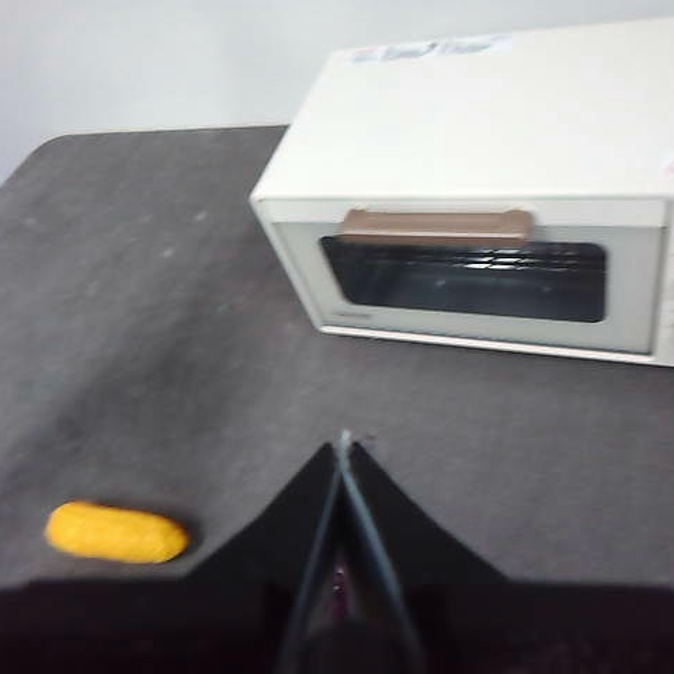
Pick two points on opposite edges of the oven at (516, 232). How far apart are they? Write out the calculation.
Actual size ≈ 26.5 cm
Opposite edges: (516, 34), (516, 351)
Apparent size = 351 − 34 = 317 px
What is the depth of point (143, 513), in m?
0.545
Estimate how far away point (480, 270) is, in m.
0.497
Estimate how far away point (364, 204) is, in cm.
46.3
